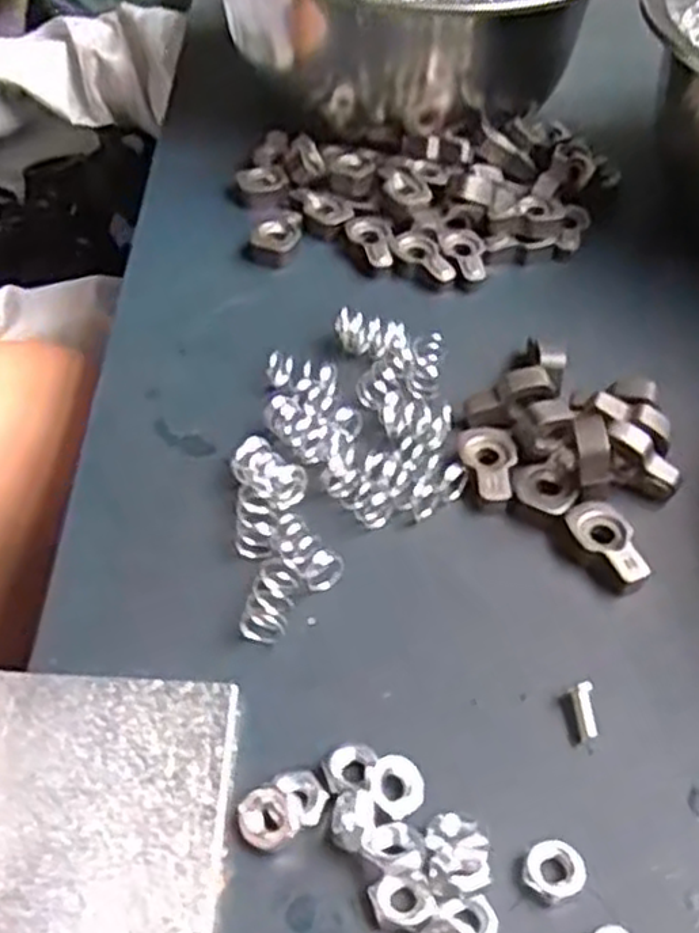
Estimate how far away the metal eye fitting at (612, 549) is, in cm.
27.0
